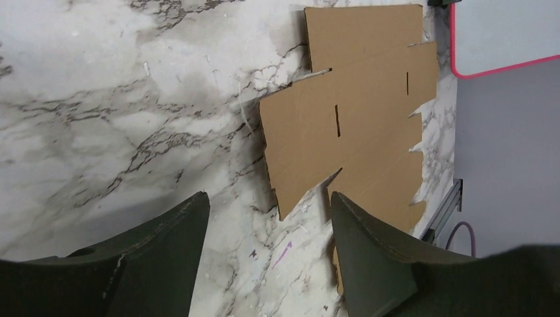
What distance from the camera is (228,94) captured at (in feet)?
0.57

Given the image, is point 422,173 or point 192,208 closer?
point 192,208

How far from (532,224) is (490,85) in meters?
0.33

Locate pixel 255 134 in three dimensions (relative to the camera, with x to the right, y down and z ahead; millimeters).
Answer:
(-18, -18, 193)

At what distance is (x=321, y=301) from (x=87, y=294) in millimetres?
265

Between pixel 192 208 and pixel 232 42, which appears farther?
pixel 232 42

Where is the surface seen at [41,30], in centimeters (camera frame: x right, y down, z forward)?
(-9.1, -5.0, 10.7)

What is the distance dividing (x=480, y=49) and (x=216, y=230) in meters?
0.47

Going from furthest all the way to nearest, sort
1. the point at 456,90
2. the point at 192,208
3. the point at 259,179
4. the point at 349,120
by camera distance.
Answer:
the point at 456,90 → the point at 349,120 → the point at 259,179 → the point at 192,208

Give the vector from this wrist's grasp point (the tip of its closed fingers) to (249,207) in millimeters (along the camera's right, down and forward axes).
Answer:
(-16, 12, 47)

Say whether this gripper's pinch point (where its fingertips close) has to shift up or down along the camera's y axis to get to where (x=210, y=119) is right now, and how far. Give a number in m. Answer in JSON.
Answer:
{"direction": "up", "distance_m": 0.043}

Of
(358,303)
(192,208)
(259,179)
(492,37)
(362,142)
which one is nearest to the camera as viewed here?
(358,303)

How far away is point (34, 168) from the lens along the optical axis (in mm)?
110

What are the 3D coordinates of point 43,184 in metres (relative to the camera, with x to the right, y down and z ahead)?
(-0.095, 0.009, 0.112)

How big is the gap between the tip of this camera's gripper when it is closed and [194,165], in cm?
4.7

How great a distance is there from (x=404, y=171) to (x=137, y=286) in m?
0.39

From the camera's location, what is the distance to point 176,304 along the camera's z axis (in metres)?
0.10

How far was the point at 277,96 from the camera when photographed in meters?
0.19

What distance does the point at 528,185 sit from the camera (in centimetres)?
60.7

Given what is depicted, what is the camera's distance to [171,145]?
149 mm

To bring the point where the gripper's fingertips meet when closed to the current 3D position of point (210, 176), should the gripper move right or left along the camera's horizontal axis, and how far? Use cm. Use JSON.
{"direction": "left", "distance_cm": 3.5}

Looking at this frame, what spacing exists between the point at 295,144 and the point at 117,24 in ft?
0.43

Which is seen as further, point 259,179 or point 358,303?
point 259,179

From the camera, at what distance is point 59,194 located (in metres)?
0.12

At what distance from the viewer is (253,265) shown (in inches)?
8.10

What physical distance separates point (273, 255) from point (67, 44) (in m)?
0.18

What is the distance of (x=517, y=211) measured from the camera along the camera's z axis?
0.64m
